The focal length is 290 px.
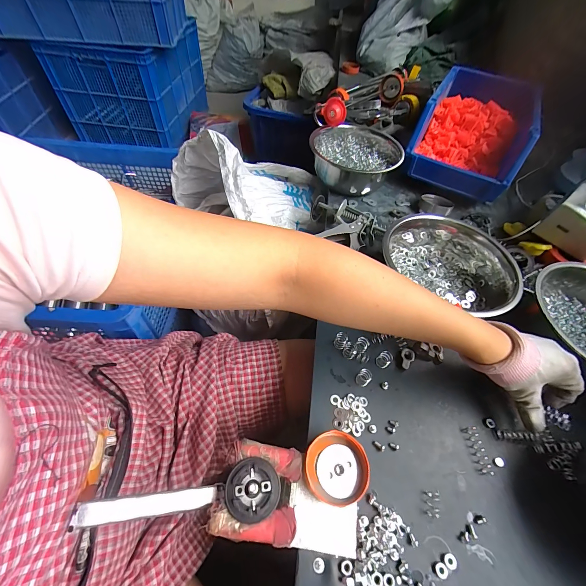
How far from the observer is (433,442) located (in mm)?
321

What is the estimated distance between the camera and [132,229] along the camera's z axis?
0.18m

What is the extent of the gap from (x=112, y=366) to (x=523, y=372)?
0.47 m

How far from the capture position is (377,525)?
10.68 inches

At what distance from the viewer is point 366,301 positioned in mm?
261

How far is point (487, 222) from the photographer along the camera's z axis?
1.758 feet

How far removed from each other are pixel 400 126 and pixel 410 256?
1.238 feet

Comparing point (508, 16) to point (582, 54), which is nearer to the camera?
point (582, 54)

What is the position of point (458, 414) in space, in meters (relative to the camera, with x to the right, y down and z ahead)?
(0.199, 0.145, 0.343)

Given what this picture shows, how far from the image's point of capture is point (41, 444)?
16.9cm

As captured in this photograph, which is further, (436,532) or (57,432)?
(436,532)

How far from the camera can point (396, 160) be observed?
53.0 centimetres

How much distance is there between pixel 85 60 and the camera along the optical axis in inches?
42.84

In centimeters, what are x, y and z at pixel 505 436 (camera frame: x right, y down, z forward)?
(24.2, 16.4, 32.6)

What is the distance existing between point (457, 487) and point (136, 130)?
1837mm

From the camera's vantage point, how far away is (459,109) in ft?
1.94

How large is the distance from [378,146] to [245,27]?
4.265 ft

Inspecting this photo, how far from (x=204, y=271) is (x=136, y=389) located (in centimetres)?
26.1

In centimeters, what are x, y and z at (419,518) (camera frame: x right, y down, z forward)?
(12.5, 22.1, 28.1)

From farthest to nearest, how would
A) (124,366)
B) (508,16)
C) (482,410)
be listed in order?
(508,16) → (124,366) → (482,410)

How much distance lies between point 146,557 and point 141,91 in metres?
1.56

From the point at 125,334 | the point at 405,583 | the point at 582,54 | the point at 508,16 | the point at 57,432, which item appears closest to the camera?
the point at 57,432

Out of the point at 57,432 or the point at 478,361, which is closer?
the point at 57,432
